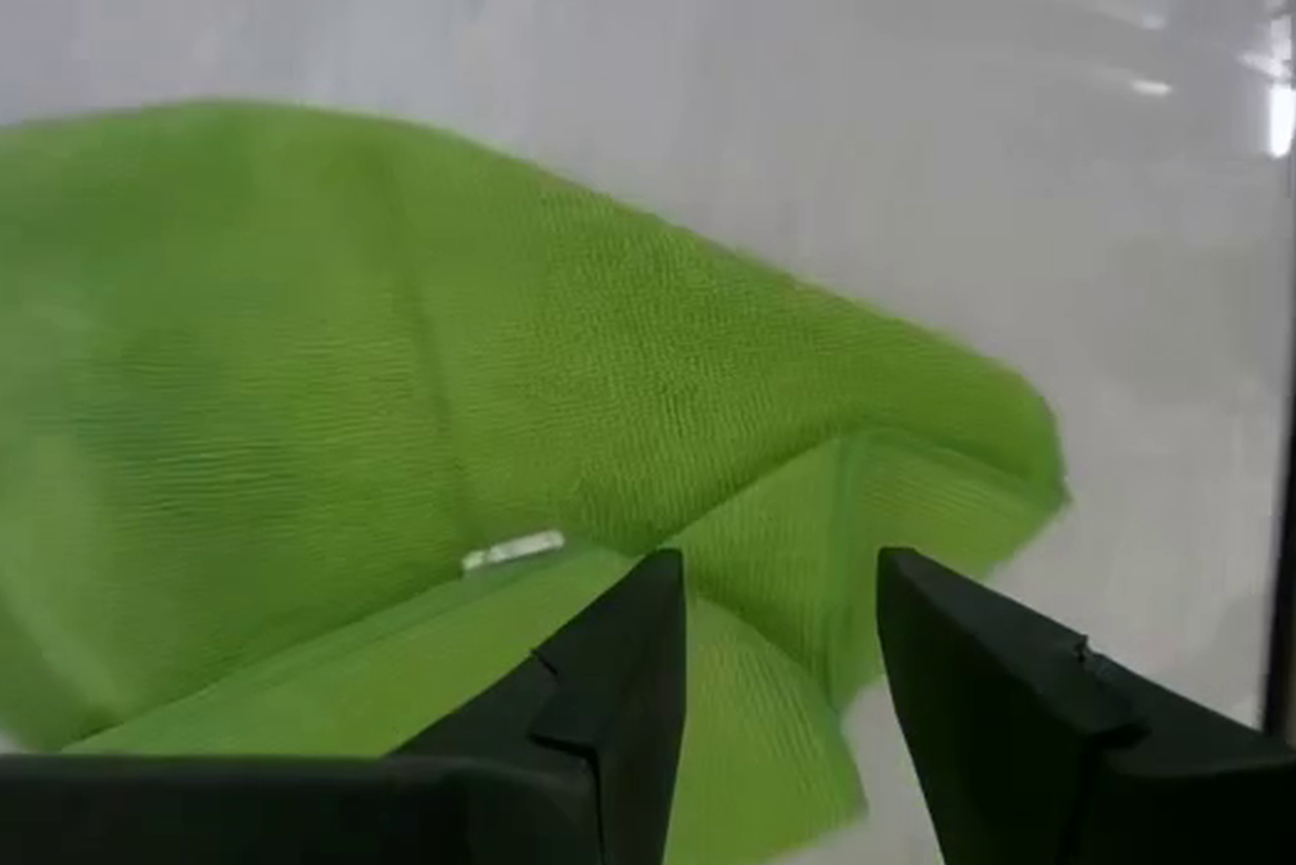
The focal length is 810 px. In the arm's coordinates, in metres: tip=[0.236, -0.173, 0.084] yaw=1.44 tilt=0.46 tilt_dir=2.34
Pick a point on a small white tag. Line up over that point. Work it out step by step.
Small white tag: at (538, 544)
Where the gripper would land: (649, 542)
Error right in the image: about -0.024 m
Error up in the image: about 0.000 m
Image right, in the arm's axes = (cos(yaw), sin(yaw)) = (cos(1.44), sin(1.44)) = (0.130, 0.991)
Image up, in the arm's axes = (-sin(yaw), cos(yaw)) = (-0.991, 0.130)
Move = error right * image right + error up * image up = -0.024 * (0.130, 0.991) + 0.000 * (-0.991, 0.130) = (-0.003, -0.024) m
Target = tip + move = (0.236, -0.173) + (-0.003, -0.024) = (0.233, -0.197) m
Distance to move = sqrt((-0.003)^2 + (-0.024)^2) = 0.024 m
Lined up before the move (within 0.02 m)? 0.024 >= 0.02, so no
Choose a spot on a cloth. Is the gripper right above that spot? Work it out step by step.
Cloth: at (313, 355)
Where the gripper would land: (649, 542)
Error right in the image: about -0.070 m
Error up in the image: about 0.040 m
Image right, in the arm's axes = (cos(yaw), sin(yaw)) = (cos(1.44), sin(1.44)) = (0.130, 0.991)
Image up, in the arm's axes = (-sin(yaw), cos(yaw)) = (-0.991, 0.130)
Move = error right * image right + error up * image up = -0.070 * (0.130, 0.991) + 0.040 * (-0.991, 0.130) = (-0.049, -0.064) m
Target = tip + move = (0.236, -0.173) + (-0.049, -0.064) = (0.187, -0.237) m
Distance to move = sqrt((-0.049)^2 + (-0.064)^2) = 0.081 m
Lined up (within 0.02 m)? 0.081 >= 0.02, so no
